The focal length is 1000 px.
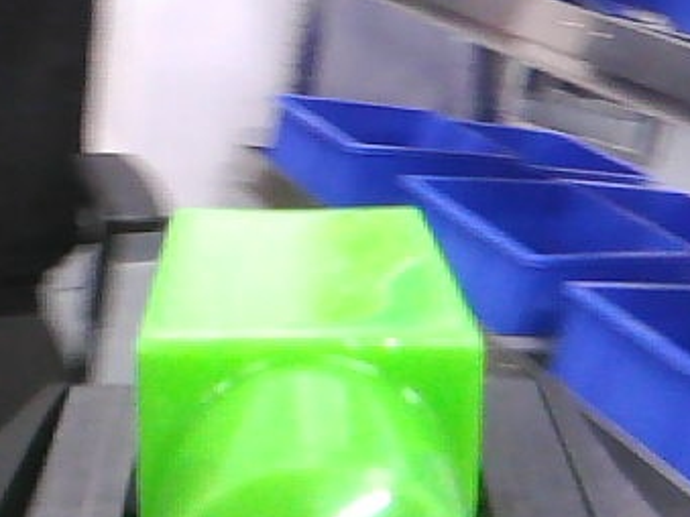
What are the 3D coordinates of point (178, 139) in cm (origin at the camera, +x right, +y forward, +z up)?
(-36.3, 215.2, 25.8)

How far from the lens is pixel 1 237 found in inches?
54.58

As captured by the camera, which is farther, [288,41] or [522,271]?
[288,41]

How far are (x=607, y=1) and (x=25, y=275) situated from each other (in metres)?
1.133

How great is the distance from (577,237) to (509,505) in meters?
1.968

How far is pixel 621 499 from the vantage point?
3.76 inches

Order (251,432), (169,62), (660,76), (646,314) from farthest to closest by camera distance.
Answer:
(169,62) → (646,314) → (660,76) → (251,432)

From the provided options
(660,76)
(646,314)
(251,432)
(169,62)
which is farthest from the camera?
(169,62)

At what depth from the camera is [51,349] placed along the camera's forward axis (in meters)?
1.338

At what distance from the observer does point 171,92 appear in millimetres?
2101

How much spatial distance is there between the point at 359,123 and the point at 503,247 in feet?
2.130

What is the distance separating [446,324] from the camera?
0.089m

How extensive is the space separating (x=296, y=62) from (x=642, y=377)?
1.030 meters

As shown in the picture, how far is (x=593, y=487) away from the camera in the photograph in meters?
0.097

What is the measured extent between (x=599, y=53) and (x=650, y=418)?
0.514m

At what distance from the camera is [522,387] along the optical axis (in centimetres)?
11.4

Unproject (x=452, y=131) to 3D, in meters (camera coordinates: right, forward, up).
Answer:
(0.233, 2.176, 0.276)

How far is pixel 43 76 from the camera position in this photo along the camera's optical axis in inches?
52.67

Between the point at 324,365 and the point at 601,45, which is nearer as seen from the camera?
the point at 324,365

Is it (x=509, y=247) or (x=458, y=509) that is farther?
(x=509, y=247)

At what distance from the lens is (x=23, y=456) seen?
98 millimetres

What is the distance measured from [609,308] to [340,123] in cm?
82.1

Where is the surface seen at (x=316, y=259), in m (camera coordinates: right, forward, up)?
(-0.003, 0.103, 0.000)
